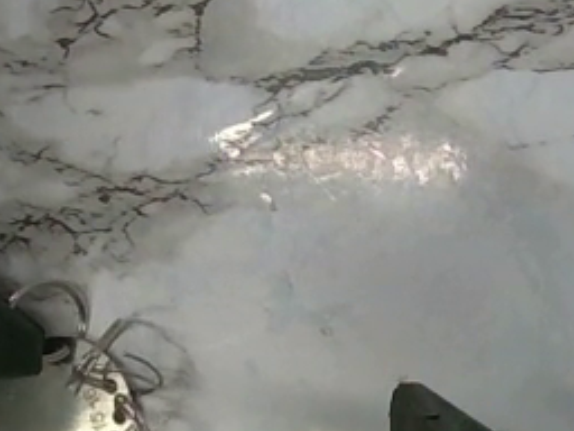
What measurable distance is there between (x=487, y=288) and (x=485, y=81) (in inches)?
1.81

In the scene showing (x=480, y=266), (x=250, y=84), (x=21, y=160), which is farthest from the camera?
(x=21, y=160)

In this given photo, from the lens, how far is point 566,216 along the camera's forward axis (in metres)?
0.20

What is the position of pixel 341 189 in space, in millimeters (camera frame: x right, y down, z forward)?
(13, -6, 214)

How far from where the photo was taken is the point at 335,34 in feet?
0.71

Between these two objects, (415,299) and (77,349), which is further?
(77,349)

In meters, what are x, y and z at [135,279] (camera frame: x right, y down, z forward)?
(-0.041, 0.017, 0.234)

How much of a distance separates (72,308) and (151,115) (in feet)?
0.19

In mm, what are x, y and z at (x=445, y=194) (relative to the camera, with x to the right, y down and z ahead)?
(36, -5, 206)

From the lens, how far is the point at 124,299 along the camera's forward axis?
23.5 cm

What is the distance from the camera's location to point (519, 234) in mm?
200

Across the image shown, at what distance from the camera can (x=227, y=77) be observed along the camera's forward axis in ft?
0.74

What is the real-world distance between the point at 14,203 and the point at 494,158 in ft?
0.43

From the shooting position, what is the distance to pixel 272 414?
0.22 meters

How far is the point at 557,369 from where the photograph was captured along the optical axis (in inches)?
7.70

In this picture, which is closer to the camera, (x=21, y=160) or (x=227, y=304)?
(x=227, y=304)

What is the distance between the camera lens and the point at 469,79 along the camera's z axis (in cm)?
20.5

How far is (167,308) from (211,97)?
0.06m

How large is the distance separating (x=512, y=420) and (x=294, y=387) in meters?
0.05

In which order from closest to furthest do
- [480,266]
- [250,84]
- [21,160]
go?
[480,266], [250,84], [21,160]

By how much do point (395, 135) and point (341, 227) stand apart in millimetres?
25

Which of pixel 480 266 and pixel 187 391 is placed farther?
pixel 187 391

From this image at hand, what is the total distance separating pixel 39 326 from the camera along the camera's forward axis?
23.1cm
